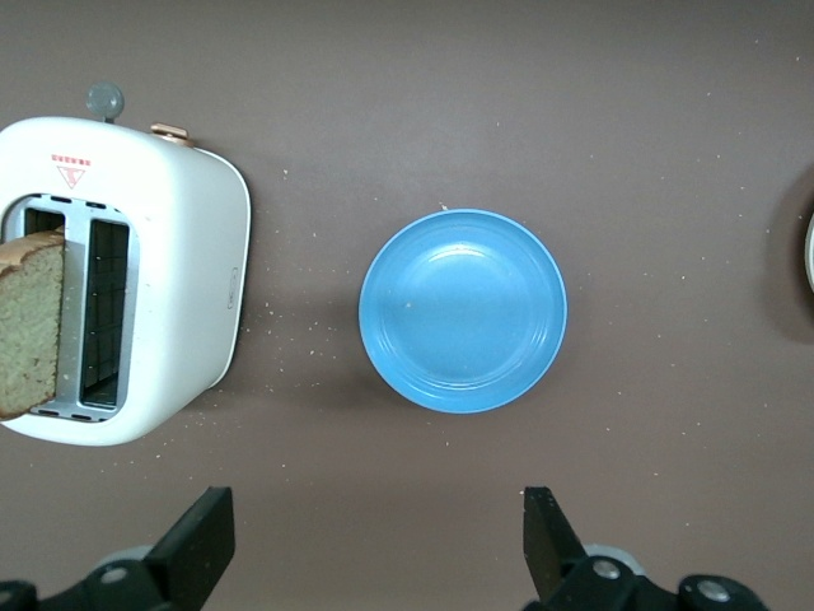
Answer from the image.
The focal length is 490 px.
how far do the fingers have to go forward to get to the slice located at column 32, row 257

135 mm

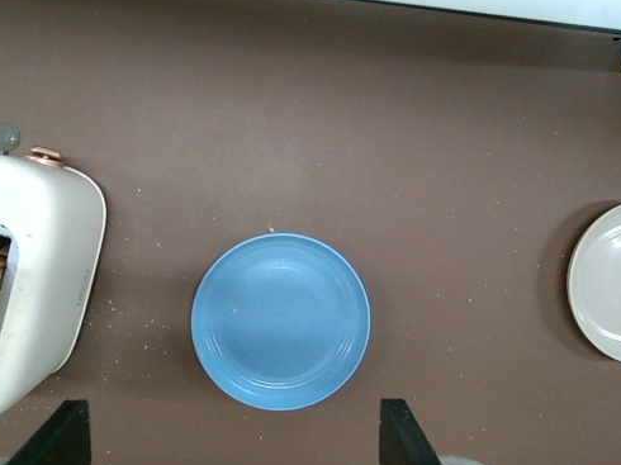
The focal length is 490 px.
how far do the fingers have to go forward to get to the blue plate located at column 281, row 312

392 mm

